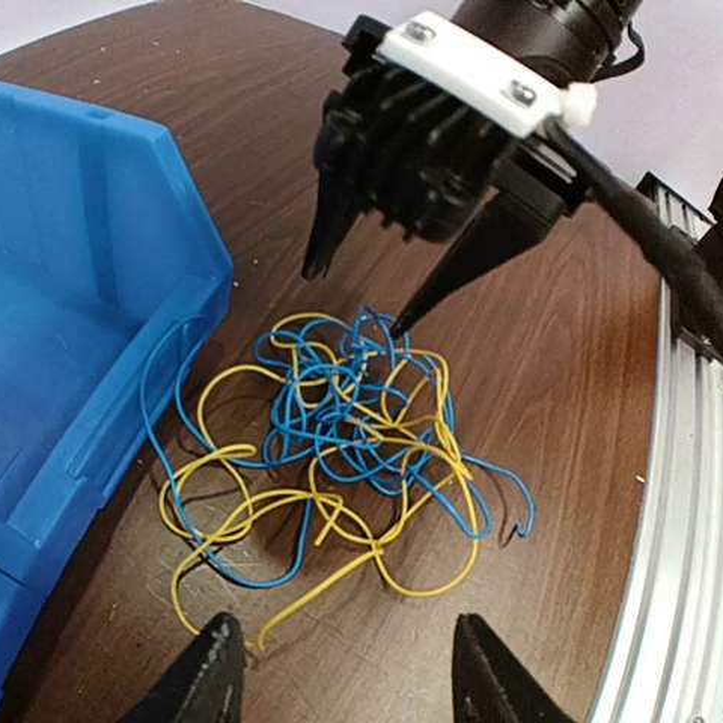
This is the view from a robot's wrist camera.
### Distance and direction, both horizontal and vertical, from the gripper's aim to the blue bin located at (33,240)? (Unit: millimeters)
Jog 166 mm left and 59 mm up.

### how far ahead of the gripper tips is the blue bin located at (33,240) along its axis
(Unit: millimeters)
That'd be 172 mm.

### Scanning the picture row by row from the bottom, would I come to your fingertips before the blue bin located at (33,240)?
Yes.

